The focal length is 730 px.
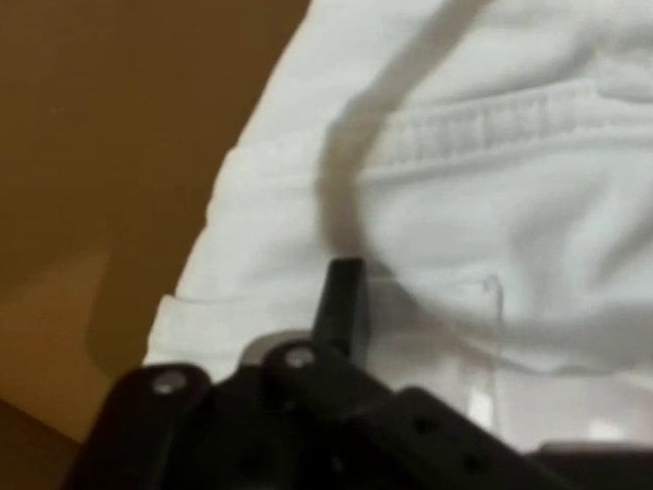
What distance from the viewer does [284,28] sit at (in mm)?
207

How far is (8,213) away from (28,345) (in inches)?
2.53

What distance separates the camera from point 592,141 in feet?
0.470

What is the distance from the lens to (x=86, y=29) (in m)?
0.232

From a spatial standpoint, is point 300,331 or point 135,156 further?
point 135,156

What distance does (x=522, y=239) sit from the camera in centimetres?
15.4

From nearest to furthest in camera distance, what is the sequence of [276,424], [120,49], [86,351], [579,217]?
1. [276,424]
2. [579,217]
3. [120,49]
4. [86,351]

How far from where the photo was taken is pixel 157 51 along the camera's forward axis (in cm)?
22.6

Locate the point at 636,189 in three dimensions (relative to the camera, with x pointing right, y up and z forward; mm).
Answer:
(64, 11, 143)

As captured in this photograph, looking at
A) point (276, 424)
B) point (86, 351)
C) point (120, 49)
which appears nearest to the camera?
point (276, 424)

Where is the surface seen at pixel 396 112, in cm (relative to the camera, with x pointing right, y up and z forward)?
(1.5, 2.8, 15.4)

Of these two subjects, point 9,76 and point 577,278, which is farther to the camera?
point 9,76

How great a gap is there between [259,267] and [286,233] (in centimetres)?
1.1

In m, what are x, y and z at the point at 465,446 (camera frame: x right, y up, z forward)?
(0.017, -0.024, 0.087)

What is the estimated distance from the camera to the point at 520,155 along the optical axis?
148 mm

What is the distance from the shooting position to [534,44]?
0.468 ft

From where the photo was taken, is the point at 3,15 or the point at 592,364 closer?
the point at 592,364

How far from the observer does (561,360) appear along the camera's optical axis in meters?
0.161

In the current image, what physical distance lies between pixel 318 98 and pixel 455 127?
3.2cm

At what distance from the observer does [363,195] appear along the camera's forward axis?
160 millimetres

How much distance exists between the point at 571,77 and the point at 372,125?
4.3 cm

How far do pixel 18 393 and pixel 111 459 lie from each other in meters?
0.269

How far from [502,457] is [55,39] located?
0.204 m
